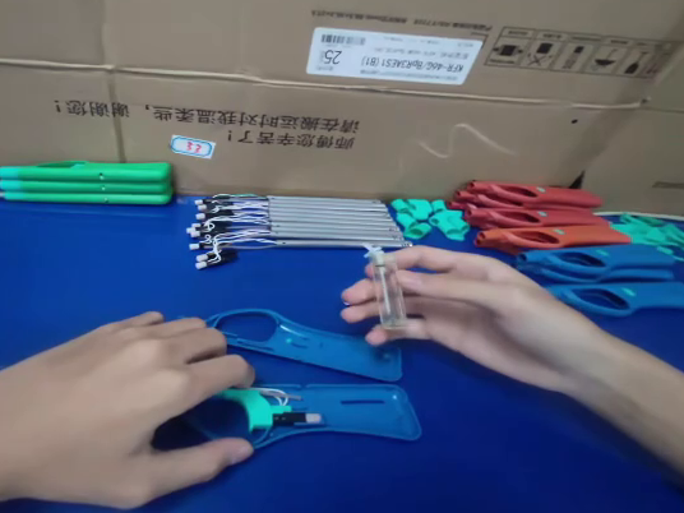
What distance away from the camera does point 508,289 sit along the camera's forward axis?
233 millimetres

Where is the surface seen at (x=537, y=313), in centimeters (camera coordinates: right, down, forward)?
(9.1, 3.3, 23.1)

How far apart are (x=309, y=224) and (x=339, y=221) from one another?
3.5 cm

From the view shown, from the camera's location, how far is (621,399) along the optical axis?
0.820 ft

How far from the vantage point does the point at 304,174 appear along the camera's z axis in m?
0.431

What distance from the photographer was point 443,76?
0.353 metres

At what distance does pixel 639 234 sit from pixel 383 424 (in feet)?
1.445

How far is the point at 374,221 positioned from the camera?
44.1 centimetres

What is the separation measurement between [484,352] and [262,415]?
0.441ft

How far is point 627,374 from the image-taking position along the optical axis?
0.244m

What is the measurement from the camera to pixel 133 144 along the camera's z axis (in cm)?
35.9

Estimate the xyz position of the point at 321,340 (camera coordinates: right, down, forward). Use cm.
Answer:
(-1.7, 7.3, 30.3)

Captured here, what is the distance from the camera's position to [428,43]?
324mm

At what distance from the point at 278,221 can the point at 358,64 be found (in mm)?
203

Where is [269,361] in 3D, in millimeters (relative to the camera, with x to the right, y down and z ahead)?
(-49, 86, 279)

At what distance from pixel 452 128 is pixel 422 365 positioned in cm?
28.7

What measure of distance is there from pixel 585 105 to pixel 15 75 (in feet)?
1.732

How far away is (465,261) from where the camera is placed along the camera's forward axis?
0.271 metres
